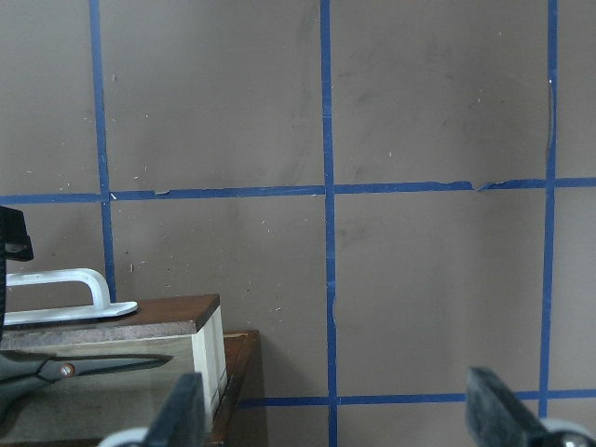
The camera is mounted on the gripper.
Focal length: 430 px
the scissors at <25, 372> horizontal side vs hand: left
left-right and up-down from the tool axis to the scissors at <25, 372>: left 0.203 meters, down 0.058 meters
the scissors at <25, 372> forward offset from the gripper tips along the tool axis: 0.129 meters
